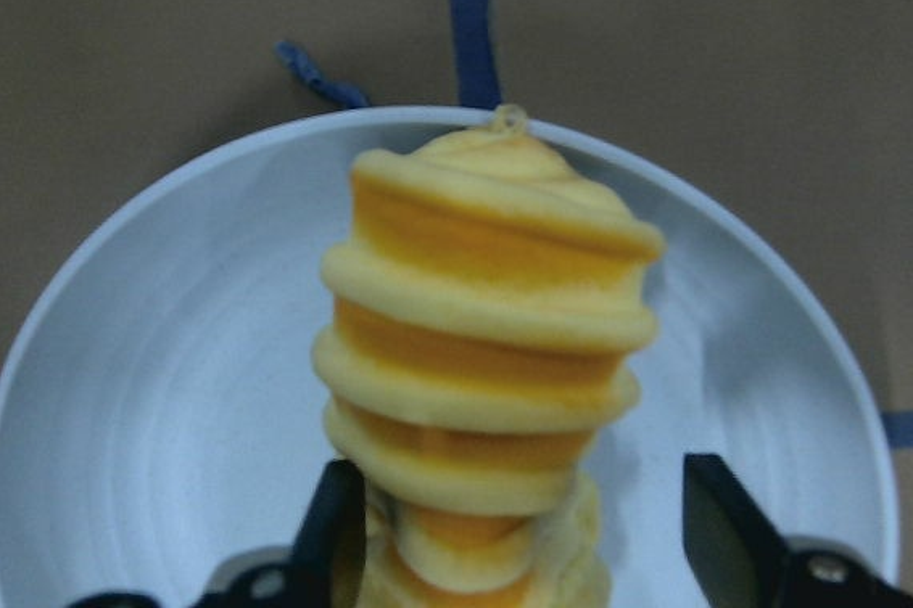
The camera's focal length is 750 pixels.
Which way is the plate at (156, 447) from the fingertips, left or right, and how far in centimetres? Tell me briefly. My estimate is 9 centimetres left.
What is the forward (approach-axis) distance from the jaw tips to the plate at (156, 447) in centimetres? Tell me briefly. The plate at (156, 447): 3 centimetres.
